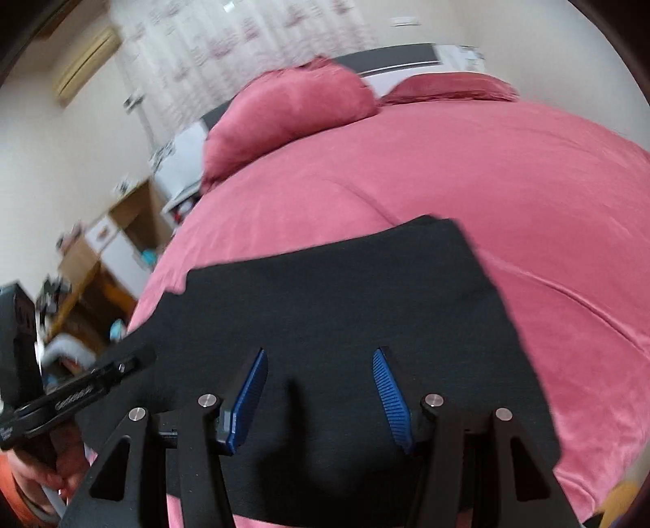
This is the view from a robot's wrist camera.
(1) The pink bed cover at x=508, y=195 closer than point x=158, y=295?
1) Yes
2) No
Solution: 1)
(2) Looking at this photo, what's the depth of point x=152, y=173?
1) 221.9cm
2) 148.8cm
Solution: 2)
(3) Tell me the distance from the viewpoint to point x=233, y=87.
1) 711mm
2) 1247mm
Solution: 2)
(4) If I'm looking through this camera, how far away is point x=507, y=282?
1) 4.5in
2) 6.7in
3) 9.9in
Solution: 2)
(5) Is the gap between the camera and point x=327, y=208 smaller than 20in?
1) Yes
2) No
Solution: 1)
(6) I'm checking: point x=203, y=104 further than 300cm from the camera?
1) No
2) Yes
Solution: 1)
